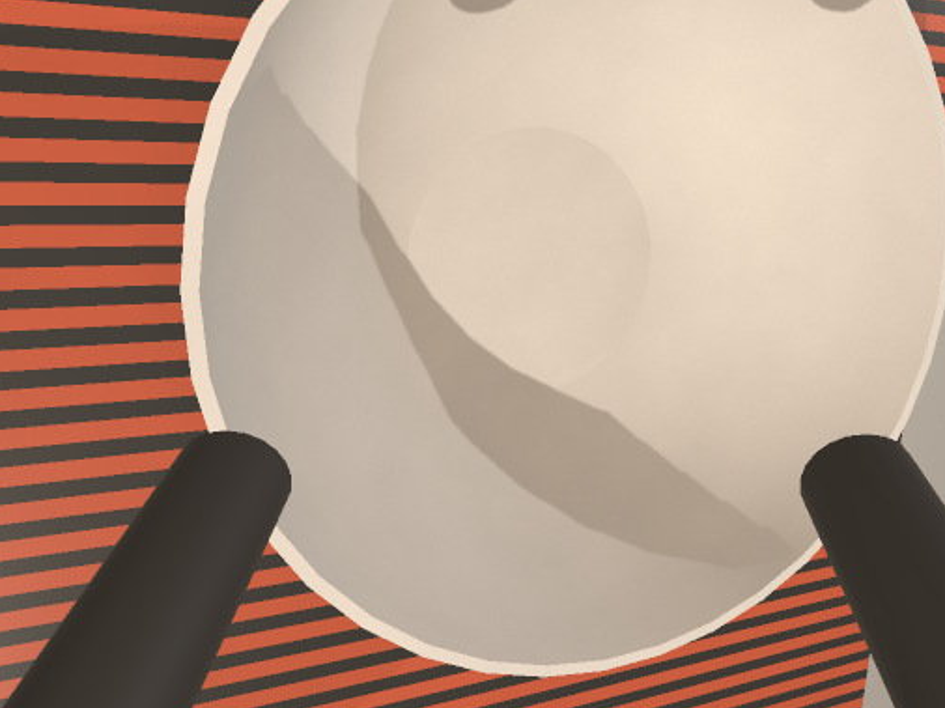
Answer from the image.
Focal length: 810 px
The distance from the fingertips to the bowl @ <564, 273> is 14.1 cm.
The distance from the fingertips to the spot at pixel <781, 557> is 13.9 cm.
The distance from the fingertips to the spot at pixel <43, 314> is 14.9 cm.
